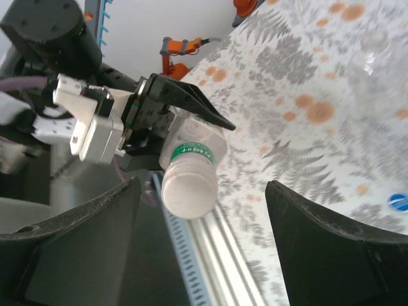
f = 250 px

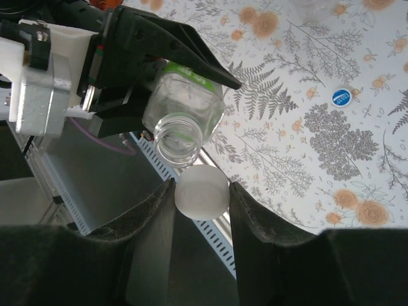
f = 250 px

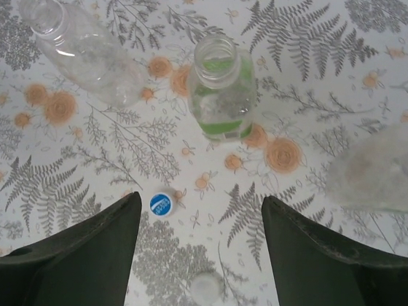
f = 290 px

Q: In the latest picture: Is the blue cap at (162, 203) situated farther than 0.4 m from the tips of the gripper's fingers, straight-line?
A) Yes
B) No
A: B
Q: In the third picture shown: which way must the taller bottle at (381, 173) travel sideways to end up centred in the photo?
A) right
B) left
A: B
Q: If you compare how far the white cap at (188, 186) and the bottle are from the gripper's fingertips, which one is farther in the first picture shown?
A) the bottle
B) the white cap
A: A
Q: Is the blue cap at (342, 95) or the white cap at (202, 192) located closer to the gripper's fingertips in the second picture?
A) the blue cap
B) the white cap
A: B
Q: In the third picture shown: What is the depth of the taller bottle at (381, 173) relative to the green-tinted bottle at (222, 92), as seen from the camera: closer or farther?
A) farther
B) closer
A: A
